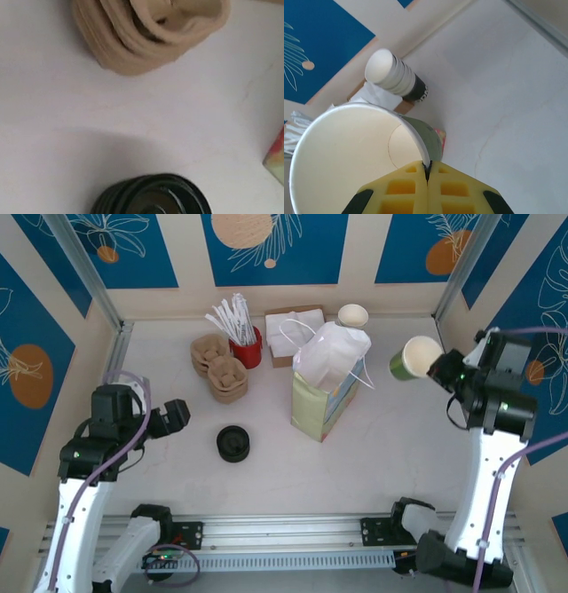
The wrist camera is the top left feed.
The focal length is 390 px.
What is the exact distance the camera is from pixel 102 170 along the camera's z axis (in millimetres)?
366

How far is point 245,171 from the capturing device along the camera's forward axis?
44.4cm

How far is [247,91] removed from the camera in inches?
18.81

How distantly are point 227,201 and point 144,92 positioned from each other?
142 millimetres

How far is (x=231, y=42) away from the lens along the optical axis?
0.49 metres

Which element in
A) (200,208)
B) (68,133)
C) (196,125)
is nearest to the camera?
(200,208)

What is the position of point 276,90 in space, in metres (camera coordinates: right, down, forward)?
(0.162, -0.020, 0.501)

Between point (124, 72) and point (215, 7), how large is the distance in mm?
97

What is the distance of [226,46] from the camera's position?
0.48m

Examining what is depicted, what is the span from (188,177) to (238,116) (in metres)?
0.10

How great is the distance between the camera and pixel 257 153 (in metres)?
0.46

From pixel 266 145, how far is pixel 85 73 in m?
0.23

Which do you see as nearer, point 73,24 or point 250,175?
point 73,24

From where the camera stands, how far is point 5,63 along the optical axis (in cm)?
35.0

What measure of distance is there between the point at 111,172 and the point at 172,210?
0.227 feet

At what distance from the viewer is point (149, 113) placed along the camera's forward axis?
1.338 ft

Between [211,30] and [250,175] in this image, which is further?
[250,175]

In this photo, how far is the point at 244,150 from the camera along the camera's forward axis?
45.1 cm

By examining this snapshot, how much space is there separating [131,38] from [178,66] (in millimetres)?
138

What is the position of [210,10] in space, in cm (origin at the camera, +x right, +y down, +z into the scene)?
(5.9, -8.5, 35.4)

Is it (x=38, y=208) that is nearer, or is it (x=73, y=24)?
(x=38, y=208)

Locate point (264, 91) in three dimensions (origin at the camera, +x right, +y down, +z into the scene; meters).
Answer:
(0.145, -0.018, 0.490)

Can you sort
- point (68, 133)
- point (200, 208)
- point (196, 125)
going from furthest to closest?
point (196, 125), point (68, 133), point (200, 208)
